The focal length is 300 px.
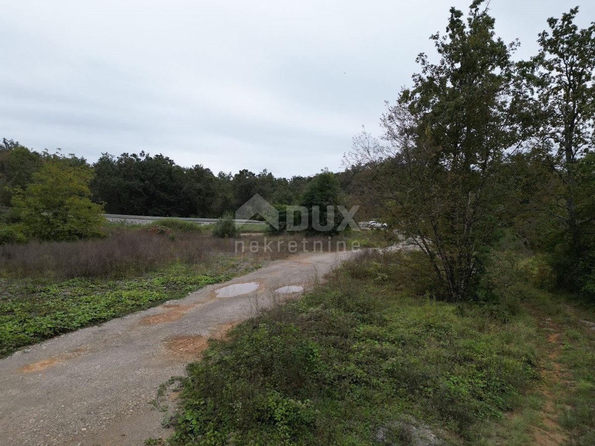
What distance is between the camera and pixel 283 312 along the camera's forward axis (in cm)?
577

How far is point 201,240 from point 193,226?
6.38 m

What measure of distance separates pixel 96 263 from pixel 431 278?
9750mm

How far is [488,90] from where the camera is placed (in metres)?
7.05

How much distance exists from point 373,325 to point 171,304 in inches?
182

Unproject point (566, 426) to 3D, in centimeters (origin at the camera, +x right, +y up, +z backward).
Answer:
(291, -220, -322)

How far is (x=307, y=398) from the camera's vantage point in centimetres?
337

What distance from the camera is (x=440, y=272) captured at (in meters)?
7.93

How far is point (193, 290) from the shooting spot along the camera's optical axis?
27.1 feet

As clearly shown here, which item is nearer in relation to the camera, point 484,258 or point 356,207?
point 484,258

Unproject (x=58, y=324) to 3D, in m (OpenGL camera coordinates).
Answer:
(-4.30, -1.83, -5.38)

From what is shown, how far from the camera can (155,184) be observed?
3425cm

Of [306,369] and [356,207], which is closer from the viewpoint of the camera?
[306,369]

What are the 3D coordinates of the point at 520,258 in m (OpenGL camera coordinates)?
(5.88, -0.95, -7.87)

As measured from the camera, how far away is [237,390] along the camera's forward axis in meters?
3.34

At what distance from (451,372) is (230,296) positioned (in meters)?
5.37

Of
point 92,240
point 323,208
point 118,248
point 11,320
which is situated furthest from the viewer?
point 323,208

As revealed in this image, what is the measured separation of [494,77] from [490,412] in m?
7.55

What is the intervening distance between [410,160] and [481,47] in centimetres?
357

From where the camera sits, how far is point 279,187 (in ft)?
134

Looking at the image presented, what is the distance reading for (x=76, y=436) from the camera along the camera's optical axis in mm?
2873

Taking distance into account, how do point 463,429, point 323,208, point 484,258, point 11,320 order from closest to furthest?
point 463,429
point 11,320
point 484,258
point 323,208

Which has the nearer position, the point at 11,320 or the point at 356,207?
the point at 11,320
